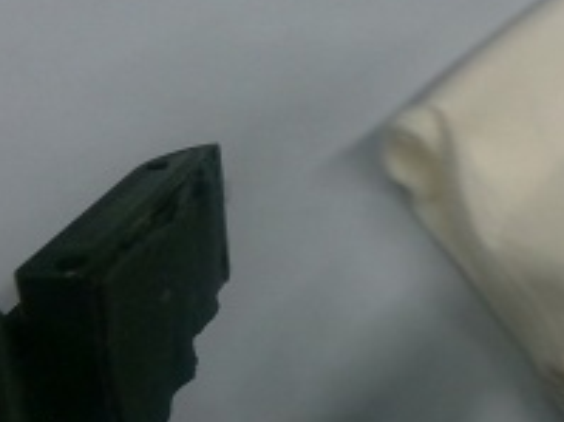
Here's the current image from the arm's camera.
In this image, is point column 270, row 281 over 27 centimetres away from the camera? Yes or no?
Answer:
No.
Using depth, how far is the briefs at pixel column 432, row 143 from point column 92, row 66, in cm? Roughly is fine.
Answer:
They're about 8 centimetres apart.
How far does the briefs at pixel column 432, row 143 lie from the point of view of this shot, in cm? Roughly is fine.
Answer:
I'd say 14 centimetres.
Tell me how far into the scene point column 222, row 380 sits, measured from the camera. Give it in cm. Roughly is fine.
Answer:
It's about 12 centimetres away.
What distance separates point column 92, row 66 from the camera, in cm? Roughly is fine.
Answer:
15 centimetres or so.
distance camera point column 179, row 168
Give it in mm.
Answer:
The depth is 93 millimetres.
